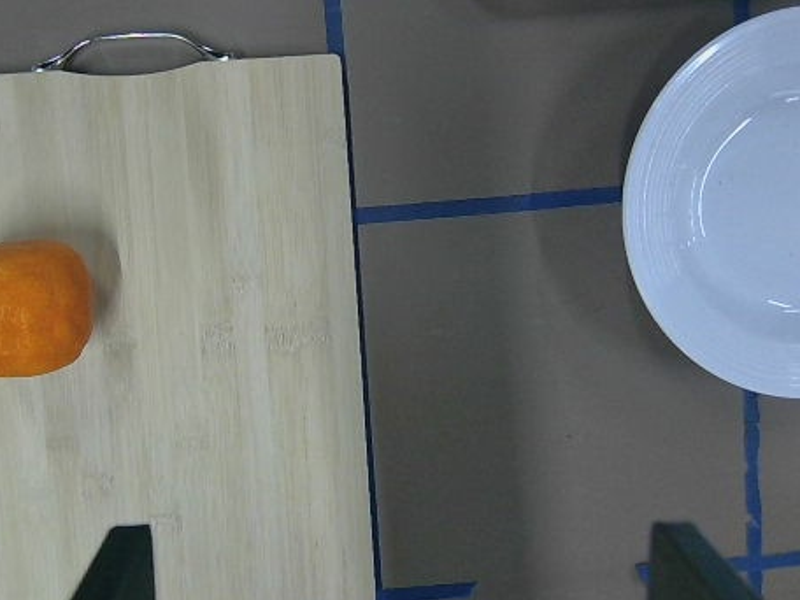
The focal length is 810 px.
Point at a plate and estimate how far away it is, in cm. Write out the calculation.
Location: (757, 171)
Edge pixels: (755, 18), (755, 390)
Size in the image = 390 - 18 = 372 px
Real size ≈ 21.1 cm
Distance from the camera = focal length · real size / size in the image = 810 · 21.1 / 372 = 45.9 cm
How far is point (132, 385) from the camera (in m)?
0.481
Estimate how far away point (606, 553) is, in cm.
51.3
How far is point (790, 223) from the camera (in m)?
0.490
